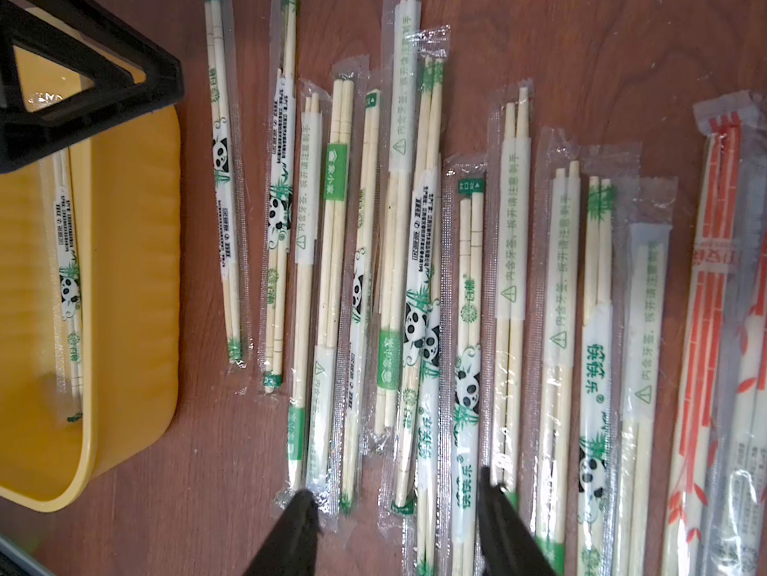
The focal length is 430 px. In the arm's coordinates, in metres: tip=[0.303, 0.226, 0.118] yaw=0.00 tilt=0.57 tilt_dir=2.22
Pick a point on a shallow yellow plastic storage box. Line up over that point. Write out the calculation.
Shallow yellow plastic storage box: at (7, 440)
Where the gripper would land: (491, 393)
Gap right in the picture ≈ -0.302 m
Gap up in the picture ≈ -0.053 m
Picture right, in the arm's axes = (cos(yaw), sin(yaw)) = (cos(0.00), sin(0.00)) = (1.000, 0.000)
Picture up, in the arm's axes = (-sin(yaw), cos(yaw)) = (0.000, 1.000)
Move = gap right × picture right + gap up × picture up = -0.302 × (1.000, 0.000) + (-0.053) × (0.000, 1.000) = (-0.302, -0.053) m
New position = tip + move = (0.303, 0.226) + (-0.302, -0.053) = (0.001, 0.173) m
Distance to move = √((-0.302)² + (-0.053)²) = 0.307 m
Already lined up (within 0.02 m)? 0.307 ≥ 0.02, so no
